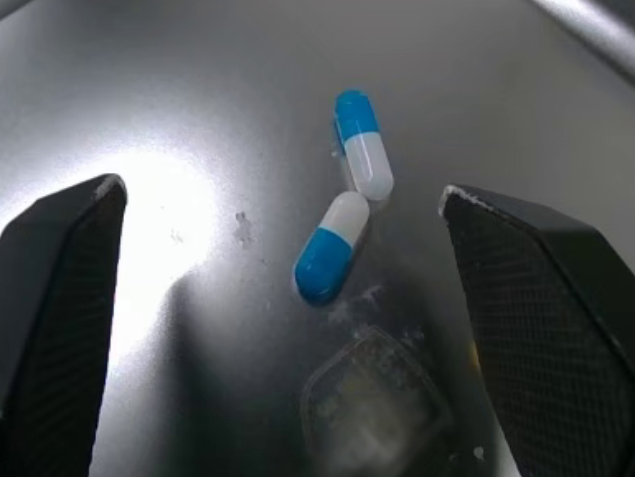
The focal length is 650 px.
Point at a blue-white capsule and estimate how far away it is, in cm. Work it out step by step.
Location: (322, 268)
Edge pixels: (308, 301), (353, 192)
Size in the image = √((353 - 308)² + (301 - 192)²) = 118 px
Physical size ≈ 2.3 cm
Depth = focal length · physical size / size in the image = 650 · 2.3 / 118 = 12.7 cm
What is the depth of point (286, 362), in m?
0.115
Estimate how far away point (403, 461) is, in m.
0.105
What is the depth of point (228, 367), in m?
0.116
